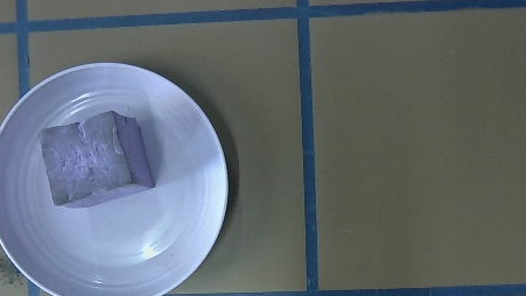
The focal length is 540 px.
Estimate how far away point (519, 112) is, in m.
0.443
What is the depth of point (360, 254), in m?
0.451
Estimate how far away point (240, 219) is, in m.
0.455
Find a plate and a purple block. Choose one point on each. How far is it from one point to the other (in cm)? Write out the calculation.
Plate: pixel (120, 252), depth: about 45.8 cm
Purple block: pixel (95, 156), depth: about 40.1 cm
Gap across the image: about 7.6 cm
Depth gap = 45.8 - 40.1 = 5.7 cm
Total distance = sqrt(gap across the image^2 + depth gap^2) = sqrt(7.6^2 + 5.7^2) = 9.5 cm
